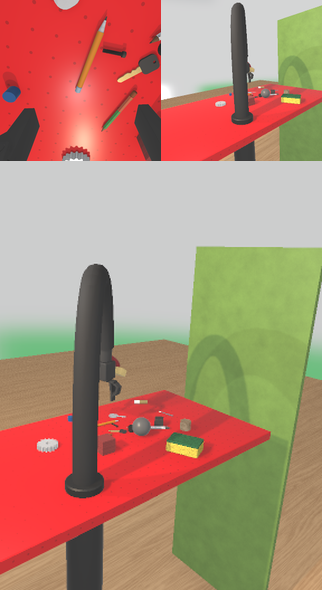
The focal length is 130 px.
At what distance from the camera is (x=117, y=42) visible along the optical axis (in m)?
0.150

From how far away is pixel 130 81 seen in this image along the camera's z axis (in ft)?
0.573

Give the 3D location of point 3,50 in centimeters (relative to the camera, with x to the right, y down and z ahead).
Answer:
(-9.3, -3.7, 16.0)

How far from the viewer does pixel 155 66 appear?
0.160 metres

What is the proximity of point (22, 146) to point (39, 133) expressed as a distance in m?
0.183

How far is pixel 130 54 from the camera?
0.157 m

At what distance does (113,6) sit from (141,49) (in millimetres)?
60

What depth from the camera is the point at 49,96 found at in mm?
191

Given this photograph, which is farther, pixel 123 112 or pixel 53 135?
pixel 53 135

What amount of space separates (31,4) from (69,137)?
211mm

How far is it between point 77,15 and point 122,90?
0.377 ft

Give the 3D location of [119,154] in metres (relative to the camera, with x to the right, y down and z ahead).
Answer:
(0.079, 0.151, 0.255)

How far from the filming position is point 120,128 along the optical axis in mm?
219

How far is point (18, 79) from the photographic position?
179 mm

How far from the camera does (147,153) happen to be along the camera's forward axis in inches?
7.65

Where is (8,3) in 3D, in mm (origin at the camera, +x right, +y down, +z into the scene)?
(-75, -80, 136)

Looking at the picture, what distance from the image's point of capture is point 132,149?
9.71 inches

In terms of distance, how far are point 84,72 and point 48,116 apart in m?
0.103

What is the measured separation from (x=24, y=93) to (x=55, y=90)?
0.045 m

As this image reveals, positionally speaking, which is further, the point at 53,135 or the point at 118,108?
the point at 53,135

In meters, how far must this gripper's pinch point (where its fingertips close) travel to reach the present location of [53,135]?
0.176

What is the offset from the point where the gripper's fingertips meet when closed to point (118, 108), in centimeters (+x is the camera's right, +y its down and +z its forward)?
(5.4, 2.0, 11.0)

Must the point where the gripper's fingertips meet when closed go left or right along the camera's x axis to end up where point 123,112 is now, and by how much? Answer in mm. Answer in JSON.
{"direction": "right", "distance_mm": 66}
